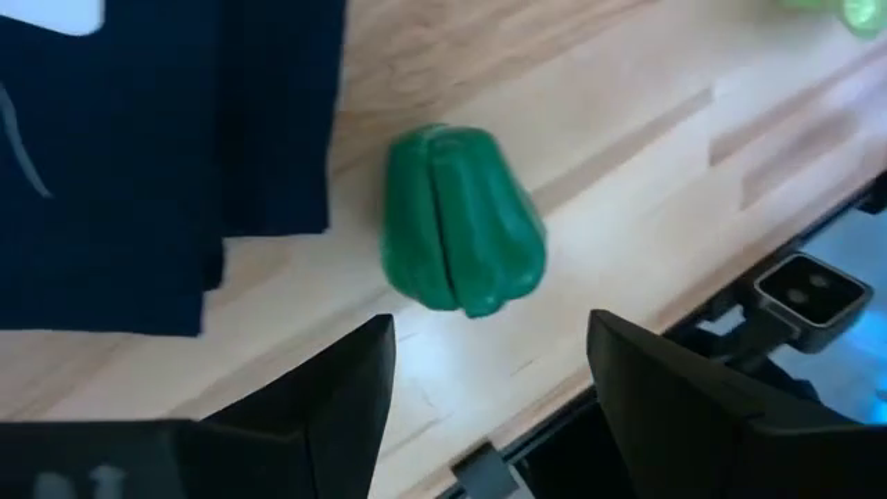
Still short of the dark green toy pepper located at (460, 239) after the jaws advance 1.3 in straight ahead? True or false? False.
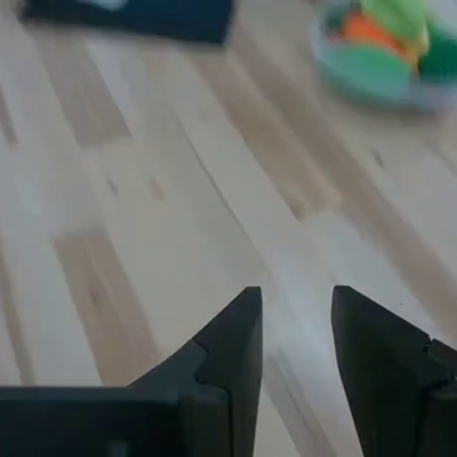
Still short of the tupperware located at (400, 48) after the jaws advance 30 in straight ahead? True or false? False.
